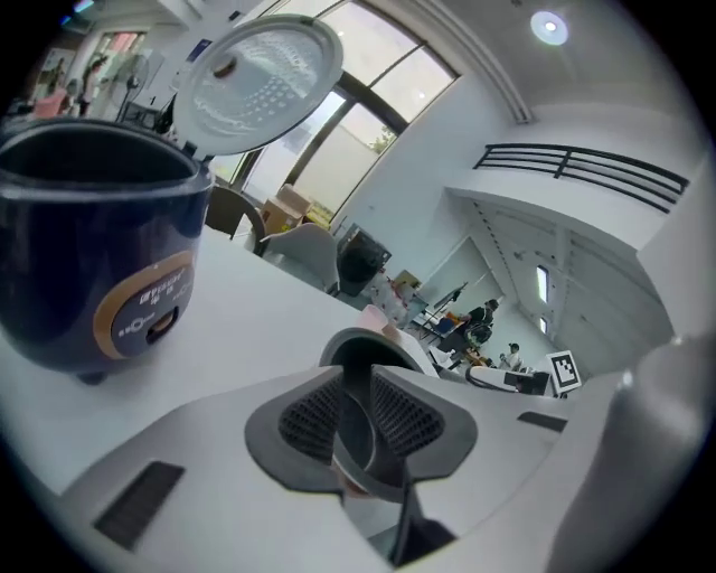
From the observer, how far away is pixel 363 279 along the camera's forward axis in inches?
107.76

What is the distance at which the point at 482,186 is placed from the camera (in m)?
2.20

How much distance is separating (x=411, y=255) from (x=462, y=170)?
2.17 m

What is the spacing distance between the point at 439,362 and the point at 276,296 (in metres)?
1.87

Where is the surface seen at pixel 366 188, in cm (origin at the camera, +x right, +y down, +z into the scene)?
(17.9, -180.7, 292.4)

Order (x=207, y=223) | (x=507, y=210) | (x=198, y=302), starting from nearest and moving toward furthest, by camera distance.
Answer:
(x=198, y=302), (x=207, y=223), (x=507, y=210)

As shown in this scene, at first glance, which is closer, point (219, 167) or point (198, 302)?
point (198, 302)

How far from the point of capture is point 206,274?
0.34m

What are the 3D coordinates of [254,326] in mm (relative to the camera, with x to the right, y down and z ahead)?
(-233, 93, 351)

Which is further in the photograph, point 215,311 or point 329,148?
point 329,148

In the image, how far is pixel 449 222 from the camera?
3486 millimetres

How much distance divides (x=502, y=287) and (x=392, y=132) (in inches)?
234.12

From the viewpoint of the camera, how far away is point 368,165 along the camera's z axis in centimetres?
294.3

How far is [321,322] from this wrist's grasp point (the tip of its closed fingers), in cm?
44.0

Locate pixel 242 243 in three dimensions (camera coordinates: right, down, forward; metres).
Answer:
(-1.489, -0.550, 1.948)

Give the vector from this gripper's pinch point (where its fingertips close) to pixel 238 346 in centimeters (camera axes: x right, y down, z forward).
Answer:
(-24.3, 6.8, 18.2)

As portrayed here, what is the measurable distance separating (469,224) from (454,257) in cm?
92.5

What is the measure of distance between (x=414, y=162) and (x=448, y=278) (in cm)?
303.9

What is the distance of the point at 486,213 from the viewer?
3.20 meters

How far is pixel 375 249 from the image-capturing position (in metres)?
2.49

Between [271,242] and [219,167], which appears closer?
[271,242]

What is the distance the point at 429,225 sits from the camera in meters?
3.47

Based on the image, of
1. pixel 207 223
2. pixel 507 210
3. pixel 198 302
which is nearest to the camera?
pixel 198 302

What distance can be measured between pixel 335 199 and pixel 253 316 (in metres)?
3.40

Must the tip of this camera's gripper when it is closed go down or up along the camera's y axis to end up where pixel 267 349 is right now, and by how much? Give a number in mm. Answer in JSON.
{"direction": "down", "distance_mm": 86}

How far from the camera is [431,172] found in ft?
9.43

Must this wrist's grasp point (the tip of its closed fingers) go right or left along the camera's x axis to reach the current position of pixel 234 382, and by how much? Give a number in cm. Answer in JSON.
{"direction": "left", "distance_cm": 22.1}
